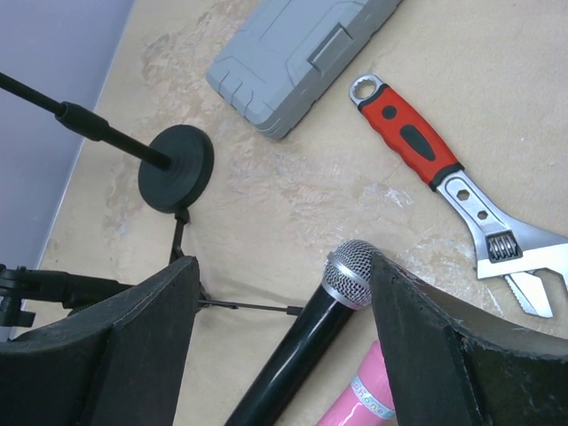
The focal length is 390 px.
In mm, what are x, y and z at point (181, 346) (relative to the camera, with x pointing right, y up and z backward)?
(-32, -42, -120)

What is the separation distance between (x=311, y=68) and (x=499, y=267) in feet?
0.751

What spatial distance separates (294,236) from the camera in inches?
14.40

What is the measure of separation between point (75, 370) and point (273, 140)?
359 mm

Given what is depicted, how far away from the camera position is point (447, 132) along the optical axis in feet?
1.052

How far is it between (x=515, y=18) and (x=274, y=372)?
351 millimetres

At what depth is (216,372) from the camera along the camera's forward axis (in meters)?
0.368

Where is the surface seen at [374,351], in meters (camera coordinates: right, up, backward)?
(0.064, -0.097, -0.268)

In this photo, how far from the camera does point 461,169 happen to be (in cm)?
29.7

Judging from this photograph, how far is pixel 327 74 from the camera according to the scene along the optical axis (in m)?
0.369

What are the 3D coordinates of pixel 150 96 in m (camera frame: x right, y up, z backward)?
(-0.185, 0.161, -0.534)

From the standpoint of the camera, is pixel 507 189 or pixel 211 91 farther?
pixel 211 91

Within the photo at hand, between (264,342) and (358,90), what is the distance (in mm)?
252

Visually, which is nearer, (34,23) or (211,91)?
(211,91)

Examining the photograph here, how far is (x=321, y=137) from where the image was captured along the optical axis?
0.380 meters

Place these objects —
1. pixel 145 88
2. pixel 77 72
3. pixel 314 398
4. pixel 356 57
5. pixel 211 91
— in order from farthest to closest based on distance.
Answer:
pixel 77 72 → pixel 145 88 → pixel 211 91 → pixel 356 57 → pixel 314 398

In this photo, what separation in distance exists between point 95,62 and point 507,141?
63.2cm

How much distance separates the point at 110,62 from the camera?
26.09 inches

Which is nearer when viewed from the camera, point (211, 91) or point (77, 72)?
point (211, 91)

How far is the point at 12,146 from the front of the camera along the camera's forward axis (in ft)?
1.863

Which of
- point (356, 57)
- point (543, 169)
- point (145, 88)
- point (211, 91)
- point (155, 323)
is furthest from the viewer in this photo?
point (145, 88)

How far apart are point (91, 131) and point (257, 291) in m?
0.215

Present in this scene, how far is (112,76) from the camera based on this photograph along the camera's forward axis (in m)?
0.595
